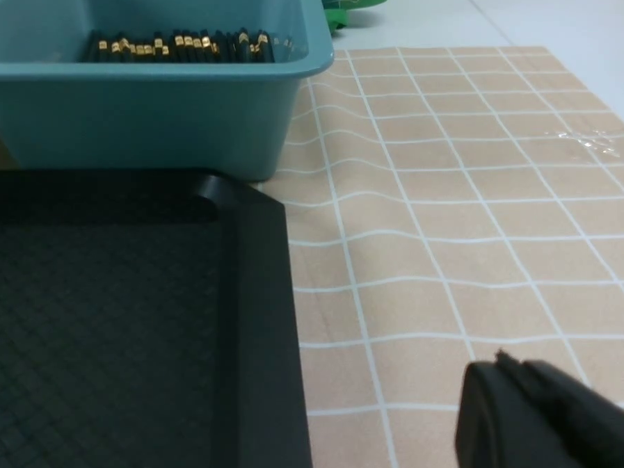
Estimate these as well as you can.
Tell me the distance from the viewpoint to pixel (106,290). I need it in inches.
13.0
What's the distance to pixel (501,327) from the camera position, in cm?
32.7
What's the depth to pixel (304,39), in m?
0.400
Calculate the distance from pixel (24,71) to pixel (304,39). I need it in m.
0.167
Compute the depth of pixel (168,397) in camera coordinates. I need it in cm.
27.6
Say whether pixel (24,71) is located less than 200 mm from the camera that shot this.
No
